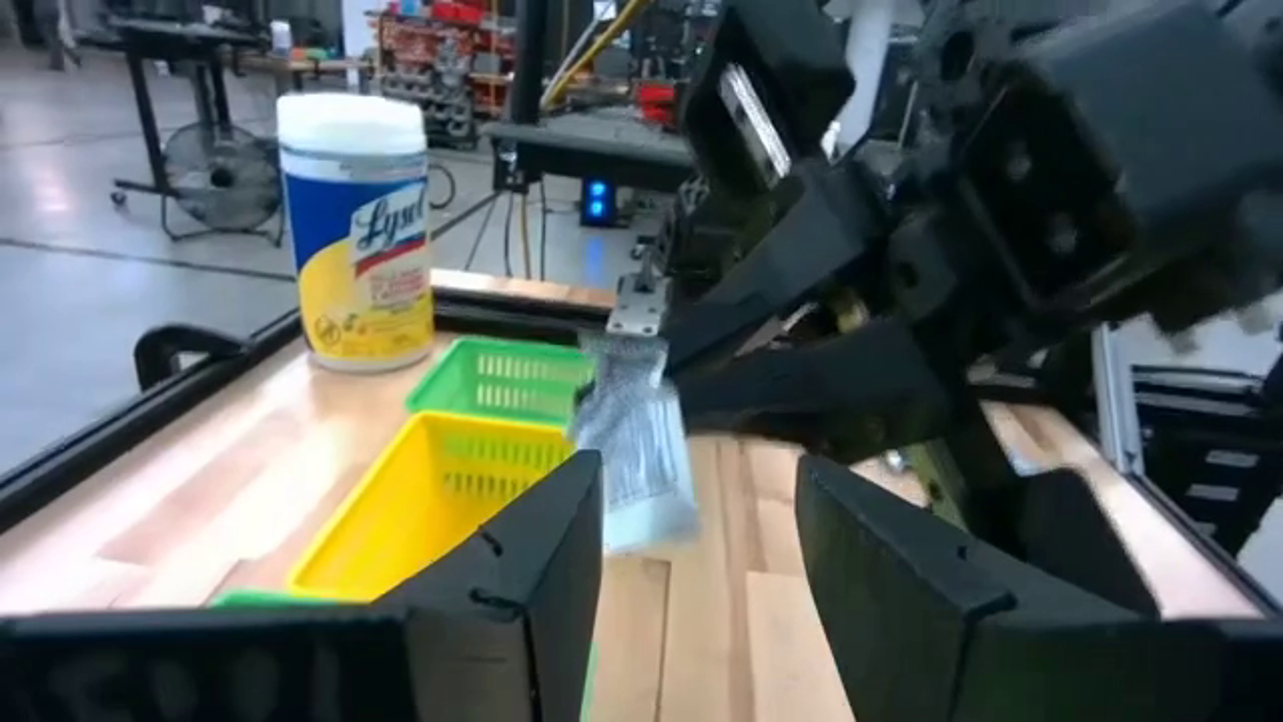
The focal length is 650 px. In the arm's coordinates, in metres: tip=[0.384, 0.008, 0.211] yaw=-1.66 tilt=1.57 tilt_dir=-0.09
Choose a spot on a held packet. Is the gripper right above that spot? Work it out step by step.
Held packet: at (638, 438)
Where the gripper would land: (698, 532)
Offset right in the picture ≈ -0.012 m
Offset up in the picture ≈ 0.020 m
Picture right, in the arm's axes = (cos(yaw), sin(yaw)) = (cos(-1.66), sin(-1.66)) = (-0.089, -0.996)
Picture up, in the arm's axes = (-sin(yaw), cos(yaw)) = (0.996, -0.089)
Move = offset right × picture right + offset up × picture up = -0.012 × (-0.089, -0.996) + 0.020 × (0.996, -0.089) = (0.021, 0.010) m
Goal = tip + move = (0.384, 0.008) + (0.021, 0.010) = (0.405, 0.018) m
Length of the move = √(0.021² + 0.010²) = 0.023 m
Lined up (within 0.02 m)? 0.023 ≥ 0.02, so no
